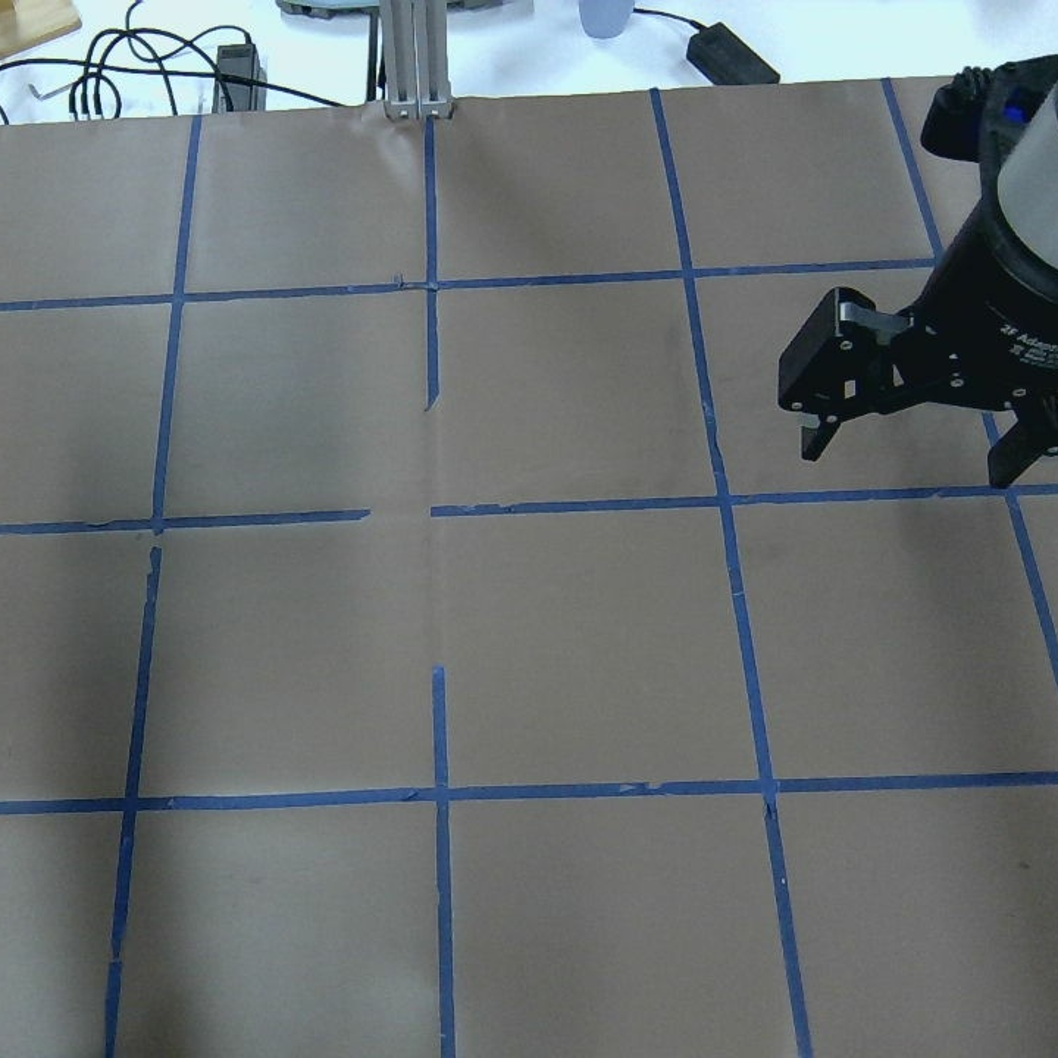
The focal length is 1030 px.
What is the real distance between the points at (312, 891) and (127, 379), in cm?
48.9
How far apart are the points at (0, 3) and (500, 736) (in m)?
1.11
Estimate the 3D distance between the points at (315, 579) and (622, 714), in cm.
27.3
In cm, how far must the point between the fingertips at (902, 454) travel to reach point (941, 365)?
9.4
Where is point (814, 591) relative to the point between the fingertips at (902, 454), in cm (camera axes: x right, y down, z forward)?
8.0, 8.8, 31.7
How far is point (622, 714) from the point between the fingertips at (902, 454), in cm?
34.7
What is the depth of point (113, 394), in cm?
95.1
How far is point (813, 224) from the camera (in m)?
0.99
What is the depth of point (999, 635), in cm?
81.1
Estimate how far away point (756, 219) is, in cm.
99.3
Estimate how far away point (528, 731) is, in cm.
80.0
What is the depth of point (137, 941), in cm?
75.1
